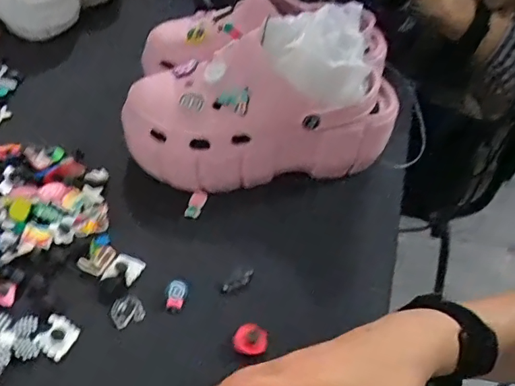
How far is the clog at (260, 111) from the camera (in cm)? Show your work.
Endpoints: (121, 125), (394, 90)
Real size ~ 26.4 cm
Size in the image = sqrt((394 - 121)**2 + (125 - 90)**2) = 275 px
Focal length ~ 480 px
Depth = focal length * real size / size in the image = 480 * 26.4 / 275 = 46.1 cm
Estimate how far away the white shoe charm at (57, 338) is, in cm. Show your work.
Endpoints: (69, 319), (44, 355)
Real size ~ 3.5 cm
Size in the image = sqrt((69 - 44)**2 + (355 - 319)**2) = 44 px
Depth = focal length * real size / size in the image = 480 * 3.5 / 44 = 38.2 cm
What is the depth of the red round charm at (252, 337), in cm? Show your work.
Endpoints: (232, 339), (268, 339)
Real size ~ 2.8 cm
Size in the image = 268 - 232 = 36 px
Depth = focal length * real size / size in the image = 480 * 2.8 / 36 = 37.3 cm
